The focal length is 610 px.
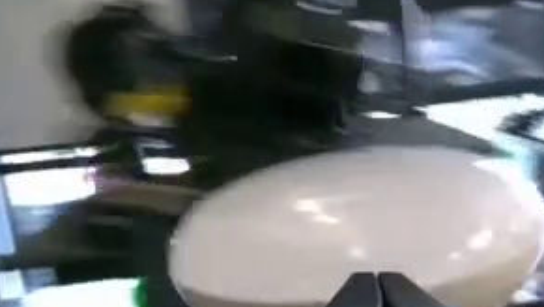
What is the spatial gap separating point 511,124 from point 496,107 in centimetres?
94.7

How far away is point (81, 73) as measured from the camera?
0.582m

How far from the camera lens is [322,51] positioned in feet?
0.856

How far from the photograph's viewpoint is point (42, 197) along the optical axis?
298.2 centimetres

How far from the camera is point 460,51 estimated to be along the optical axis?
3239 millimetres

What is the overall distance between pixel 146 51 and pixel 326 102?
24.5cm

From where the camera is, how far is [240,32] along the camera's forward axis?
0.301m

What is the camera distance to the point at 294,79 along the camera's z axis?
268mm

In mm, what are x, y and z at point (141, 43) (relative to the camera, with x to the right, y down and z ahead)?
(-100, -84, 489)

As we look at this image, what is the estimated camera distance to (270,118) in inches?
10.97

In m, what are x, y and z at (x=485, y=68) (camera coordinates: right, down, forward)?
(1.164, -0.461, 3.243)

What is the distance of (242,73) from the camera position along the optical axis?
0.949 ft

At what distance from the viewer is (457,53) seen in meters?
3.242

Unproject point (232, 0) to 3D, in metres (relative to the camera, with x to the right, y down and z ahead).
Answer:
(-0.019, -0.076, 0.314)

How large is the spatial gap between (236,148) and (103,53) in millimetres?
319
